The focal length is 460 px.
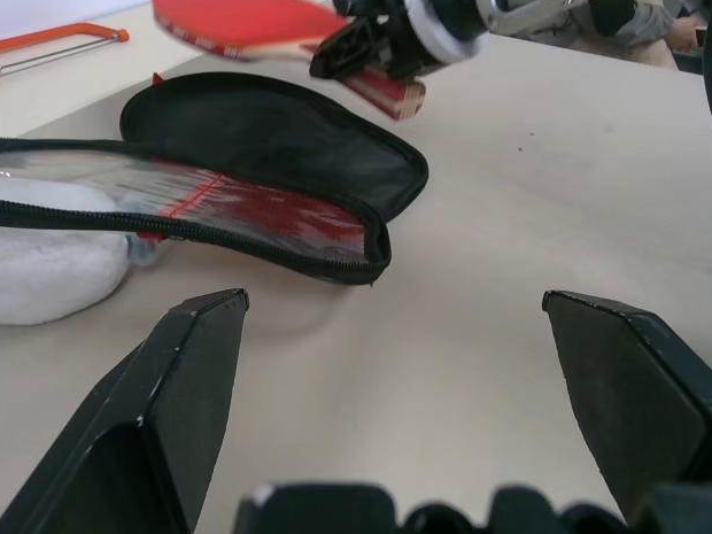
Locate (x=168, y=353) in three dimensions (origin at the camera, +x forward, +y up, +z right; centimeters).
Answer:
(6.7, -1.3, -2.8)

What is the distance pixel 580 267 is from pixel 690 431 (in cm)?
25.4

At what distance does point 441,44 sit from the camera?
239 mm

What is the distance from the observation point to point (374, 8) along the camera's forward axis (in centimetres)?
24.8

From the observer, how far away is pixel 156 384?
6.2 cm

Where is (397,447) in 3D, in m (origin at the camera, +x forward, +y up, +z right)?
(0.201, -0.080, 0.019)

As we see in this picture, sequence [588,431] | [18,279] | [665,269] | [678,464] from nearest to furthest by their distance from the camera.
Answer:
[678,464]
[588,431]
[18,279]
[665,269]

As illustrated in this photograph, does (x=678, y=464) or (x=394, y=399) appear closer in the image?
(x=678, y=464)

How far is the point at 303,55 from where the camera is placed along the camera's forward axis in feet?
1.008

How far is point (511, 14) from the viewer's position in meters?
0.216

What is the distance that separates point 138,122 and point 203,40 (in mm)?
133

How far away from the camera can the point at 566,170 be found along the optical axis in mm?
376

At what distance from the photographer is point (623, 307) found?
8.1 cm

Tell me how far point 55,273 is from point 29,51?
475mm

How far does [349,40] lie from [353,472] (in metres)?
0.238

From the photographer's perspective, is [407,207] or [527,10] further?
[407,207]

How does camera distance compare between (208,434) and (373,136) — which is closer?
(208,434)

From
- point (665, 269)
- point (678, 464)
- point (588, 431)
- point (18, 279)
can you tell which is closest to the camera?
point (678, 464)

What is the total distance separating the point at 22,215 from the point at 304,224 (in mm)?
139

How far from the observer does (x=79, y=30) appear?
1.889ft

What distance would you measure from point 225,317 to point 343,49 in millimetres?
236

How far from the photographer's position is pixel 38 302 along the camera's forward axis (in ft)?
0.732

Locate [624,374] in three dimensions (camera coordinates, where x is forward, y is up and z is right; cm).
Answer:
(7.3, -1.8, 4.4)
